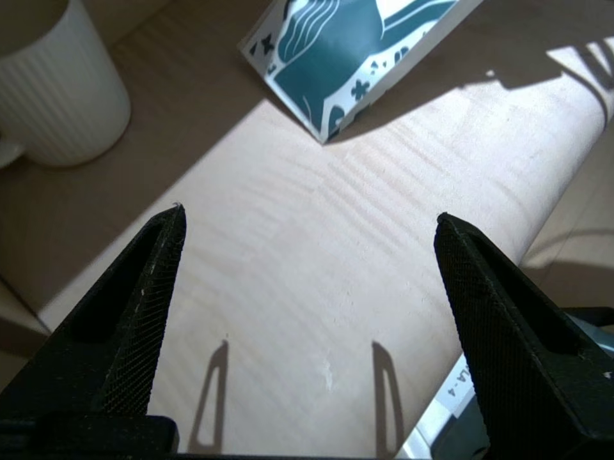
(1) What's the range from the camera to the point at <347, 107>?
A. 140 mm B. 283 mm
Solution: B.
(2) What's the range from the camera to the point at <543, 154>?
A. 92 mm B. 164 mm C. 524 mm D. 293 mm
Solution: D.
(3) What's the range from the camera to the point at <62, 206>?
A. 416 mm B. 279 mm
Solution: B.
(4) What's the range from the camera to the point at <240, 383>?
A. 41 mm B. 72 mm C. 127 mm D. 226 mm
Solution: D.
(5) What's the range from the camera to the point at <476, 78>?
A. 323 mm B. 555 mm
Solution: A.
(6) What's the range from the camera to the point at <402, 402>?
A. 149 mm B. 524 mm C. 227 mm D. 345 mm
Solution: C.
